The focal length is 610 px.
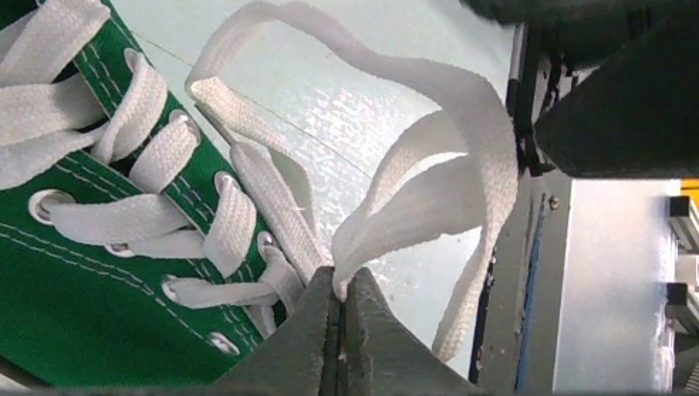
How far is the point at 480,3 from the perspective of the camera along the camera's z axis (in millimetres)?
73

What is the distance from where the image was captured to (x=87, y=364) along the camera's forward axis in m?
0.151

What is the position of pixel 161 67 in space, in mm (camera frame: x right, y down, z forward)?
(-63, -44, 204)

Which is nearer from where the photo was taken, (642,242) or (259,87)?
(259,87)

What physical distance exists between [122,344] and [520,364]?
0.323 m

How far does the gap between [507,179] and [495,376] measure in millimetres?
299

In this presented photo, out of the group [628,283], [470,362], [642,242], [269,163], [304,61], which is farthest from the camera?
[642,242]

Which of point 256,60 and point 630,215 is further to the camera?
point 630,215

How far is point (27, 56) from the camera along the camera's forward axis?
12.1 centimetres

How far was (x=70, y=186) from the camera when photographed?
0.417ft

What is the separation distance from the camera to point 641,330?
68.6 cm

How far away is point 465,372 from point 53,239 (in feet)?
0.928

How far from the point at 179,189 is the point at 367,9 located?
0.193 m

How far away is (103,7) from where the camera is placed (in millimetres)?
131

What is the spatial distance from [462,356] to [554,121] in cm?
26.9

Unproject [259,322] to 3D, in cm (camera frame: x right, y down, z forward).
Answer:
(-2.3, 3.2, 15.8)

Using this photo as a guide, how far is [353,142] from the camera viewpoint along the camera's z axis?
285mm

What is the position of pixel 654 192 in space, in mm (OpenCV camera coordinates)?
(384, -7, 763)

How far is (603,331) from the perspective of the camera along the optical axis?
570 mm

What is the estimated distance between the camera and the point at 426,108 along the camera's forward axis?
0.338 meters

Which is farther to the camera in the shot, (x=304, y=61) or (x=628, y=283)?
(x=628, y=283)

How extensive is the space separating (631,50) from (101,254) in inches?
4.65

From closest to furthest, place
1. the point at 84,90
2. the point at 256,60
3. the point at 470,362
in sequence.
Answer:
the point at 84,90
the point at 256,60
the point at 470,362
